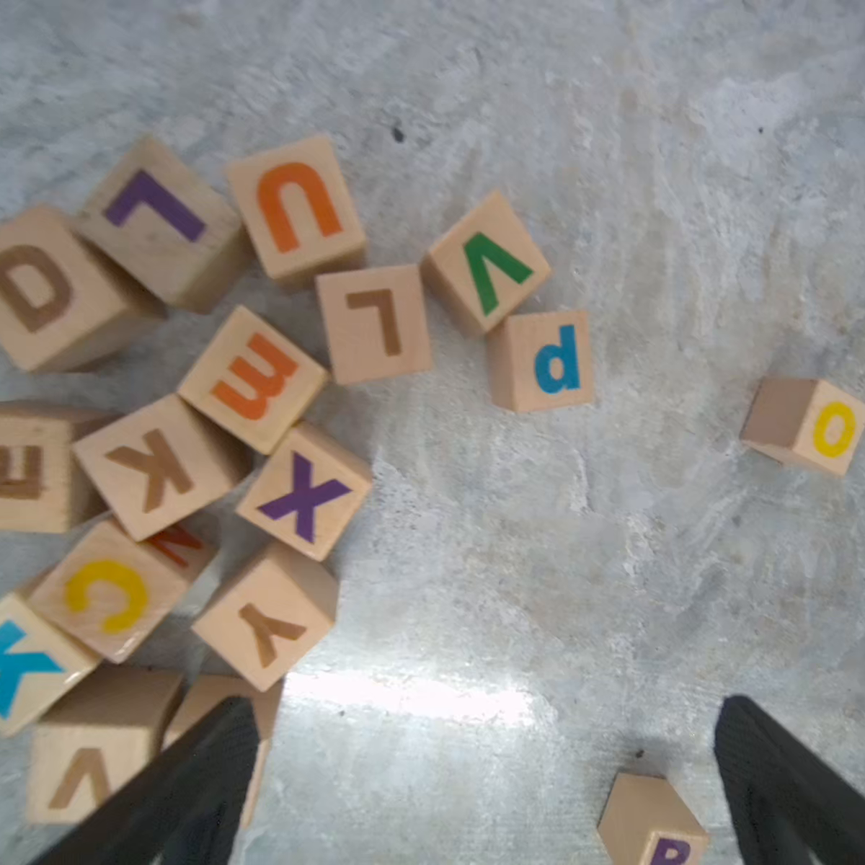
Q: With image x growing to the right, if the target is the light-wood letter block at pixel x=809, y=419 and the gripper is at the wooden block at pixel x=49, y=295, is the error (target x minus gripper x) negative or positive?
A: positive
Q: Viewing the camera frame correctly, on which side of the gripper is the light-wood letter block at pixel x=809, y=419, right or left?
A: right
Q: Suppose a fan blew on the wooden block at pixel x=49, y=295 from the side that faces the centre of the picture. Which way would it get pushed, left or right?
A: left
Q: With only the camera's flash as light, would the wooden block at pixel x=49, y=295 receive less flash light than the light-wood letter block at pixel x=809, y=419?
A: no
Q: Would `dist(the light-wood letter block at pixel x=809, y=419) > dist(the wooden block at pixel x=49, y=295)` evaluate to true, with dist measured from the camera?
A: yes
